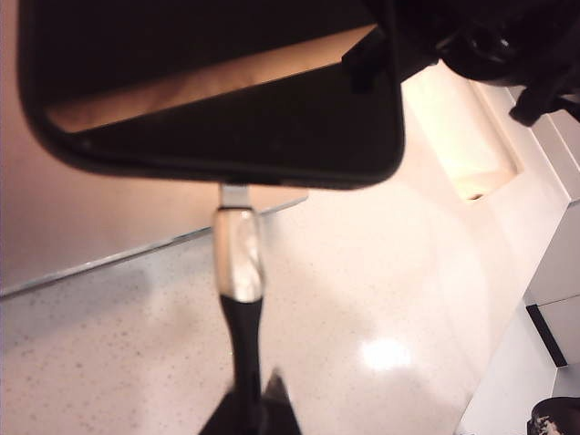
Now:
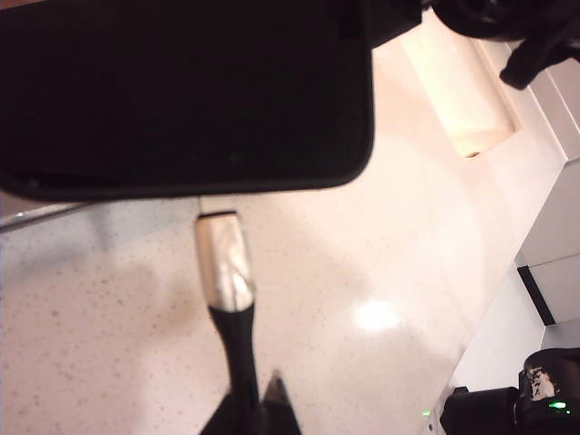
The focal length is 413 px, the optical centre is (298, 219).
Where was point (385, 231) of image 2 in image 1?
[390, 277]
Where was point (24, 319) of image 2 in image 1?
[50, 371]
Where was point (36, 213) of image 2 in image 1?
[64, 273]
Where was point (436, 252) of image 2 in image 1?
[441, 297]
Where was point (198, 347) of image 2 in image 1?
[209, 398]
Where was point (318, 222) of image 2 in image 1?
[325, 270]
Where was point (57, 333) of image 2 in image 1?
[80, 384]
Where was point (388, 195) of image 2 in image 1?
[393, 241]
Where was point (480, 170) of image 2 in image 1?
[483, 213]
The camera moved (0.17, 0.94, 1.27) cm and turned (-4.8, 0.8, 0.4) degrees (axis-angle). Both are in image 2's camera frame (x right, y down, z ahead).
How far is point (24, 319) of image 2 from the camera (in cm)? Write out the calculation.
In image 1: (50, 371)
Lens distortion: small
Without the rotation = (50, 371) rotated by (4.8, -0.8, -0.4) degrees = (50, 336)
Parallax in x = 50 − 24 = 26 px
Pixels from centre = 50 − 298 = -248 px
Depth = (focal length × move right − pixels from centre × move ahead) ÷ parallax = (413 × 0.17 − (-248) × 1.27) ÷ 26 = (70.21 − (-314.96)) ÷ 26 = 385.17 ÷ 26 = 14.8 cm
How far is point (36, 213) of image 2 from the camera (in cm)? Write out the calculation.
In image 1: (64, 273)
Lens distortion: small
Without the rotation = (64, 273) rotated by (4.8, -0.8, -0.4) degrees = (58, 240)
Parallax in y = 240 − 213 = 27 px
Pixels from centre = 240 − 219 = 21 px
Depth = (focal length × move down − pixels from centre × move ahead) ÷ parallax = (413 × 0.94 − 21 × 1.27) ÷ 27 = (388.22 − 26.67) ÷ 27 = 361.55 ÷ 27 = 13.4 cm
